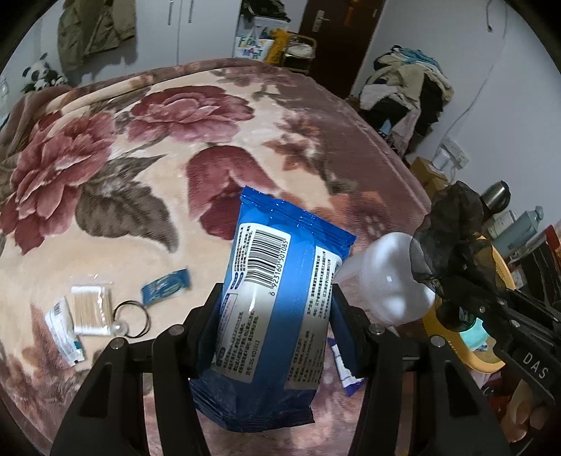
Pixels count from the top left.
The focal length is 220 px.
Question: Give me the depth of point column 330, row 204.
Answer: around 39.4 centimetres

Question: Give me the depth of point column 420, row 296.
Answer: around 18.4 centimetres

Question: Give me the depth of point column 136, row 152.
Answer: around 39.7 centimetres

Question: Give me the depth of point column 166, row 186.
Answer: around 36.0 centimetres

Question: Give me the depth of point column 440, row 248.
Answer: around 11.8 centimetres

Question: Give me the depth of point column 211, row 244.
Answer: around 31.4 centimetres

